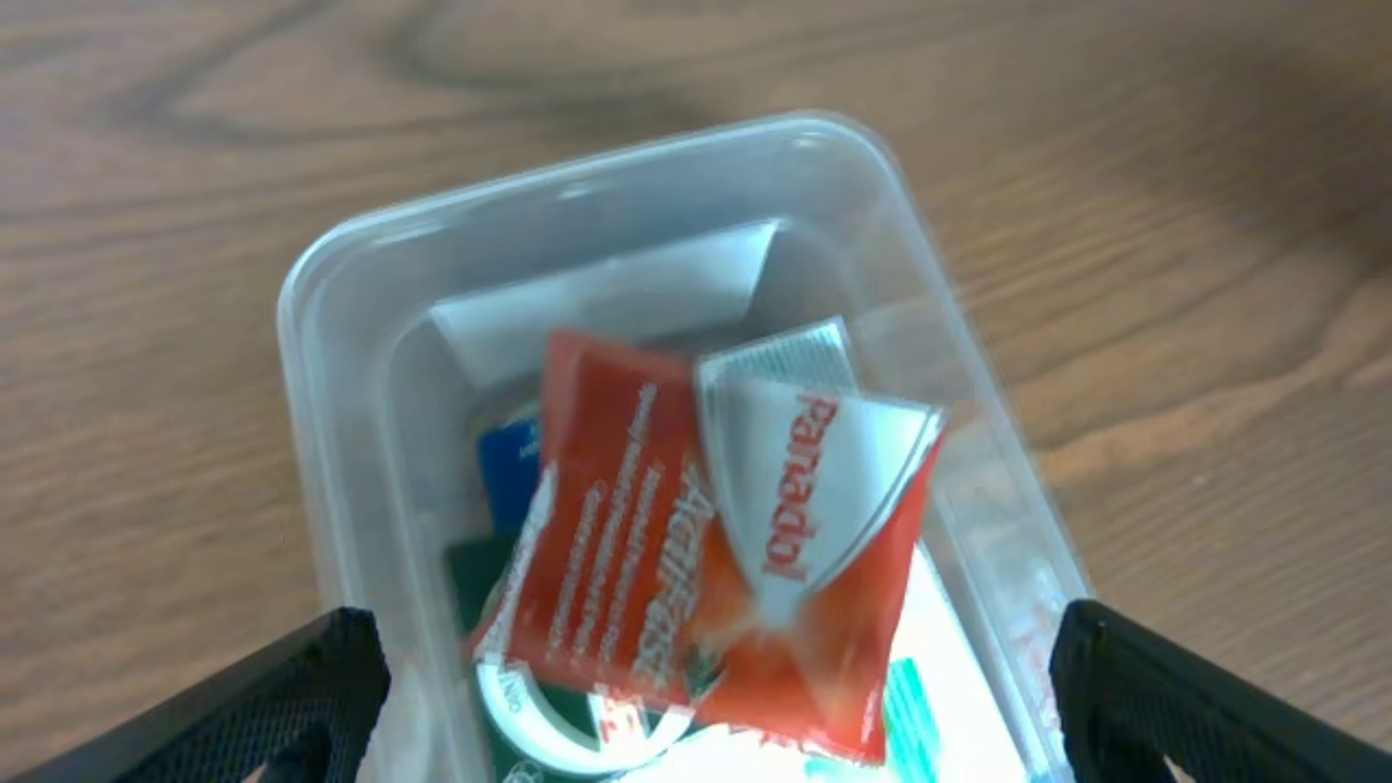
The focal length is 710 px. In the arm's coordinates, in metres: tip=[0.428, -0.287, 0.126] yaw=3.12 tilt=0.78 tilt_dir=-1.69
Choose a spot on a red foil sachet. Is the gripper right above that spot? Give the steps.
Red foil sachet: pixel (631, 588)
Where the gripper would land: (669, 635)
Gap right in the image ~ -0.008 m
Gap up in the image ~ 0.009 m
Image right, in the arm's axes = (cos(yaw), sin(yaw)) = (cos(3.12), sin(3.12)) = (-1.000, 0.022)
Image up, in the arm's axes = (-sin(yaw), cos(yaw)) = (-0.022, -1.000)
Move = gap right * image right + gap up * image up = -0.008 * (-1.000, 0.022) + 0.009 * (-0.022, -1.000) = (0.008, -0.009) m
Target = tip + move = (0.428, -0.287) + (0.008, -0.009) = (0.436, -0.296) m
Length of the move = sqrt(0.008**2 + (-0.009)**2) = 0.012 m
Lined up (within 0.02 m)? 0.012 < 0.02, so yes
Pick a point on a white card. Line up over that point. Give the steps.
White card: pixel (631, 305)
Where the gripper would land: (669, 635)
Gap right in the image ~ -0.011 m
Gap up in the image ~ 0.091 m
Image right, in the arm's axes = (cos(yaw), sin(yaw)) = (cos(3.12), sin(3.12)) = (-1.000, 0.022)
Image up, in the arm's axes = (-sin(yaw), cos(yaw)) = (-0.022, -1.000)
Move = gap right * image right + gap up * image up = -0.011 * (-1.000, 0.022) + 0.091 * (-0.022, -1.000) = (0.009, -0.091) m
Target = tip + move = (0.428, -0.287) + (0.009, -0.091) = (0.437, -0.378) m
Length of the move = sqrt(0.009**2 + (-0.091)**2) = 0.091 m
Lined up before the move (within 0.02 m)? 0.091 >= 0.02, so no
